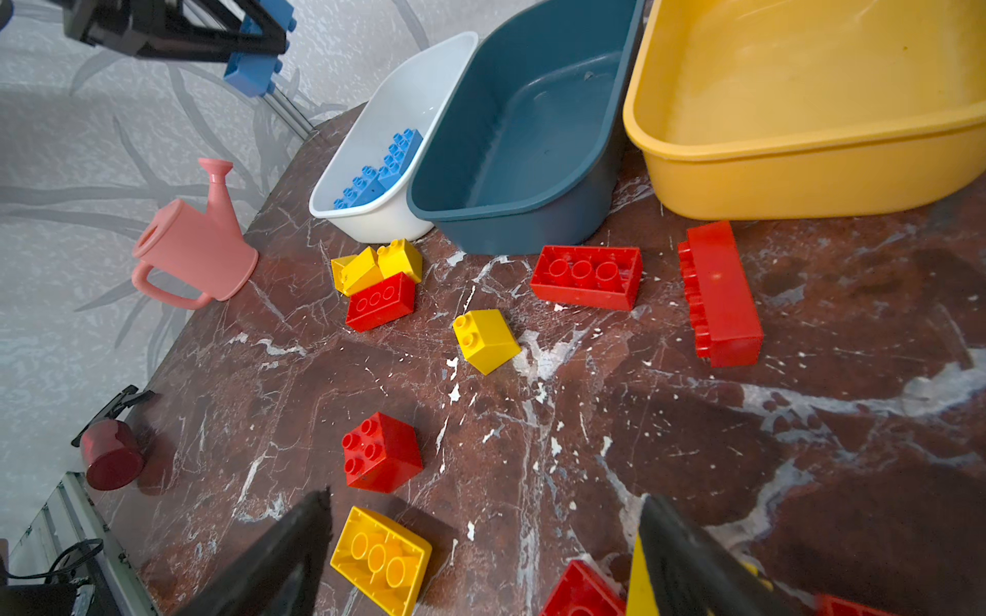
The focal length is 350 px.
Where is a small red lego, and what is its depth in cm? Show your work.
Position in the image: (381, 443)
Opposite edges: (371, 416), (389, 493)
Apparent size = √((389 − 371)² + (493 − 416)²) = 79 px
True size ≈ 5.3 cm
Distance = focal length × true size ÷ apparent size = 350 × 5.3 ÷ 79 = 23.5 cm
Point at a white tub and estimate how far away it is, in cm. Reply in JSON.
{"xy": [409, 101], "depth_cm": 47.3}
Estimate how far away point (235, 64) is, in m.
0.24
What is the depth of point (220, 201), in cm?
52.4
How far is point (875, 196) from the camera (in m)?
0.16
